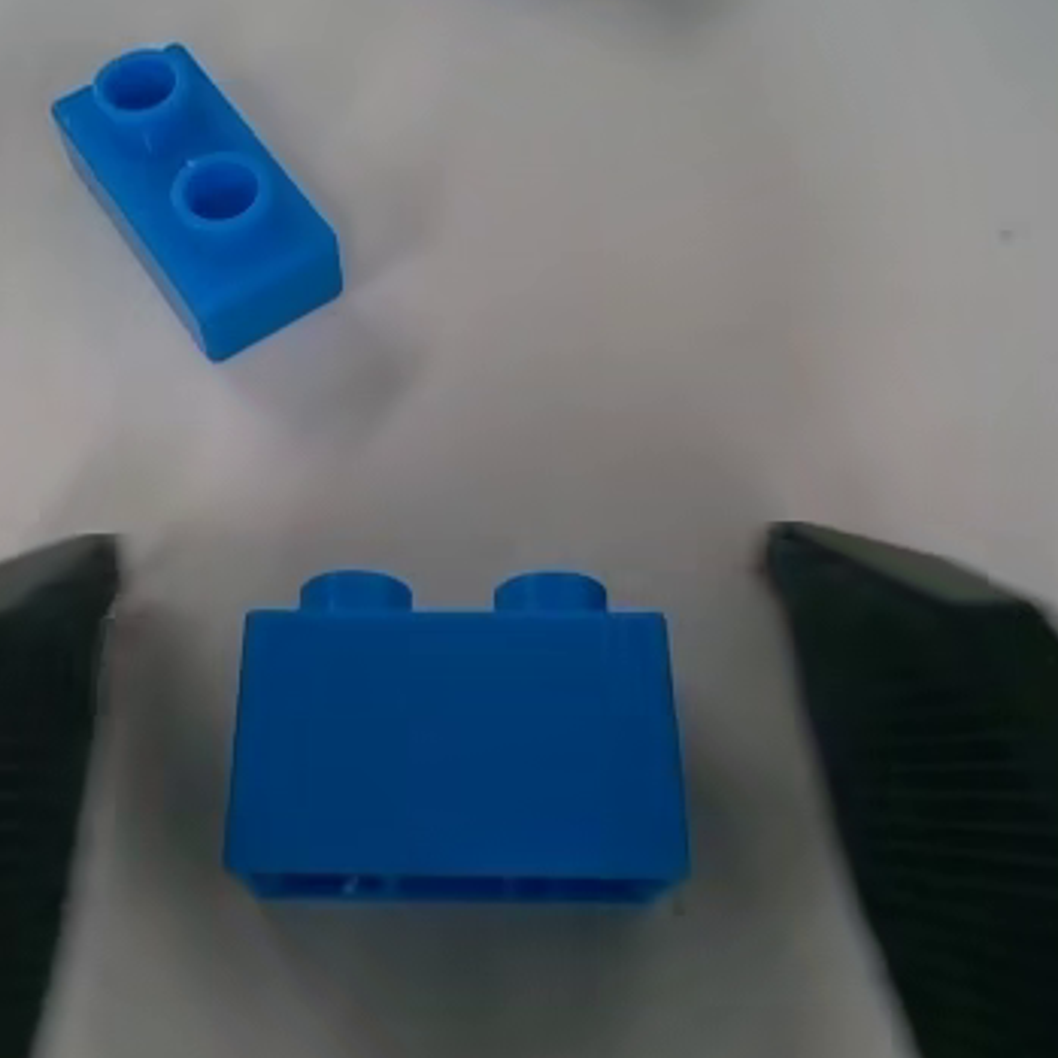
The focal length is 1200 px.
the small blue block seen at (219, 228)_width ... 1.7 cm.
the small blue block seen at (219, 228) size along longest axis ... 3.3 cm.
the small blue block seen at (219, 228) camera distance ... 11.4 cm.
